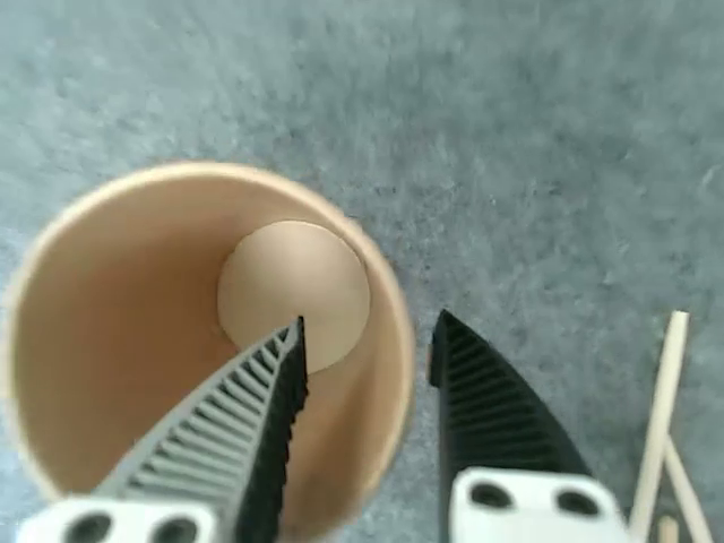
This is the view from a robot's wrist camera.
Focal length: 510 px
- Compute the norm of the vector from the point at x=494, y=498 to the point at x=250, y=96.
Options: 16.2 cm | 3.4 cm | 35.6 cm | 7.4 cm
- 16.2 cm
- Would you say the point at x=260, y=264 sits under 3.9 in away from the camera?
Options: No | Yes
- No
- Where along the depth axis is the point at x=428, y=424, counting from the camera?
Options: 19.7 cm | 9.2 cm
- 19.7 cm
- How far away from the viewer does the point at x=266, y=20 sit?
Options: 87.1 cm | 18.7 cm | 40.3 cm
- 18.7 cm
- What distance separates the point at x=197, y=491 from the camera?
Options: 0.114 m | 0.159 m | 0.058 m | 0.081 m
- 0.081 m
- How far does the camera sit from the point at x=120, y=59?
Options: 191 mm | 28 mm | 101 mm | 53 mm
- 191 mm
